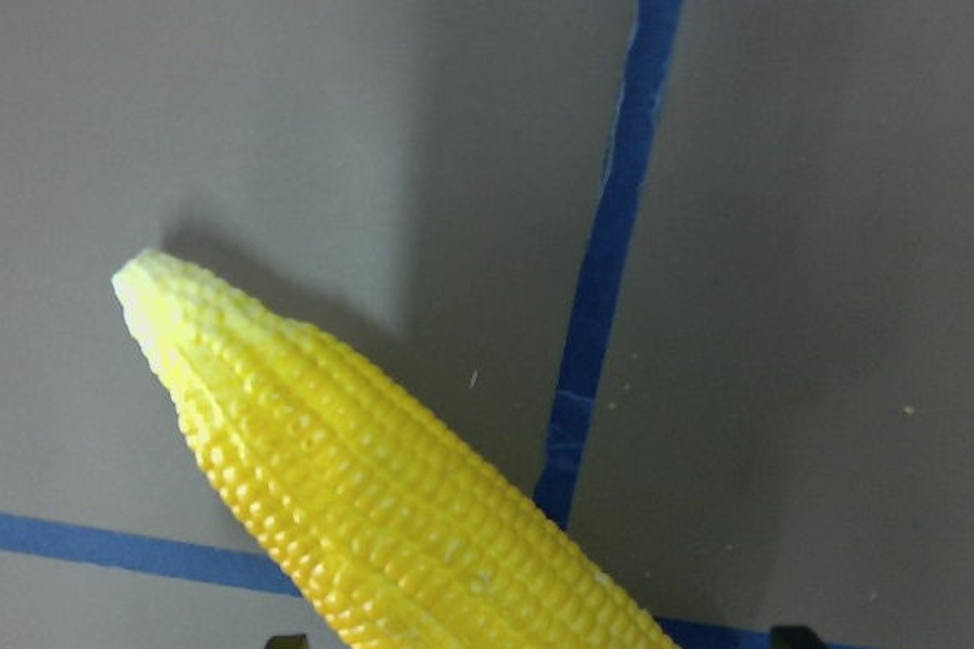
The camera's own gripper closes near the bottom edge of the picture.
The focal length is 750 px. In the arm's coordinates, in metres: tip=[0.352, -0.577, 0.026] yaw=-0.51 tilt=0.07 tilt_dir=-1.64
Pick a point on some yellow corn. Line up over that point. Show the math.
Yellow corn: at (494, 630)
Going straight down, the gripper lands at: (533, 647)
Error right in the picture ≈ -0.008 m
Error up in the picture ≈ 0.007 m
Picture right, in the arm's axes = (cos(yaw), sin(yaw)) = (cos(-0.51), sin(-0.51)) = (0.873, -0.488)
Picture up, in the arm's axes = (-sin(yaw), cos(yaw)) = (0.488, 0.873)
Move = error right × picture right + error up × picture up = -0.008 × (0.873, -0.488) + 0.007 × (0.488, 0.873) = (-0.004, 0.010) m
New position = tip + move = (0.352, -0.577) + (-0.004, 0.010) = (0.348, -0.567) m
Length of the move = √((-0.004)² + 0.010²) = 0.011 m
Already lined up (within 0.02 m)? 0.011 < 0.02, so yes
